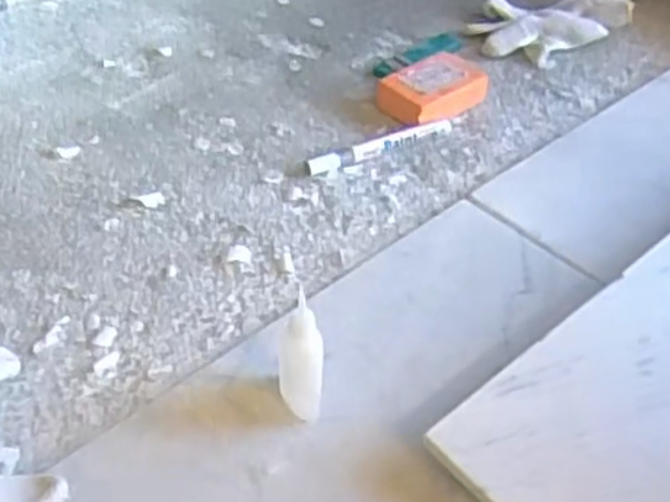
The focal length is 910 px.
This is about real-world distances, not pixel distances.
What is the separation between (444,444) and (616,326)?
0.527 feet

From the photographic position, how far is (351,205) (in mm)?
742

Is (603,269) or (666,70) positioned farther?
(666,70)

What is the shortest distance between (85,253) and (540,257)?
0.343 meters

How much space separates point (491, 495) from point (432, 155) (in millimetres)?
353

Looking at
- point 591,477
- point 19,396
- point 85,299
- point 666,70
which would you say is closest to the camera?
point 591,477

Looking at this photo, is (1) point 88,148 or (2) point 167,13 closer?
(1) point 88,148

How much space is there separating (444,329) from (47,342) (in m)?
0.271

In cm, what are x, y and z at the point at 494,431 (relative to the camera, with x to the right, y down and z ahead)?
(9.5, 10.8, 54.4)

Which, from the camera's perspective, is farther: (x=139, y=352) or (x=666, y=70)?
(x=666, y=70)

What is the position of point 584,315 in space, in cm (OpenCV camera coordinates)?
(16.9, 4.4, 61.1)

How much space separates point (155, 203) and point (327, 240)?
0.142 m

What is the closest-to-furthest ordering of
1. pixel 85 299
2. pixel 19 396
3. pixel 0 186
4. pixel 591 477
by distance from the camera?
pixel 591 477 → pixel 19 396 → pixel 85 299 → pixel 0 186

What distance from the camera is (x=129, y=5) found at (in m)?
0.946

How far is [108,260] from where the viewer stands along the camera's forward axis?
0.682m

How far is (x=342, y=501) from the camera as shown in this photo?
533 millimetres

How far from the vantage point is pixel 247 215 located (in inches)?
28.60

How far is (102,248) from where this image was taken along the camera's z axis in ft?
2.267

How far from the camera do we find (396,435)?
570 mm

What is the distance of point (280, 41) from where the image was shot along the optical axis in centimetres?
91.4

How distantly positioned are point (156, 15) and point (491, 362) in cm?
53.6

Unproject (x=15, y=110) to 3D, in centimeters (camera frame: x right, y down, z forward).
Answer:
(-28.0, -12.3, 81.1)

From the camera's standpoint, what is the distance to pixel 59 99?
2.715 feet
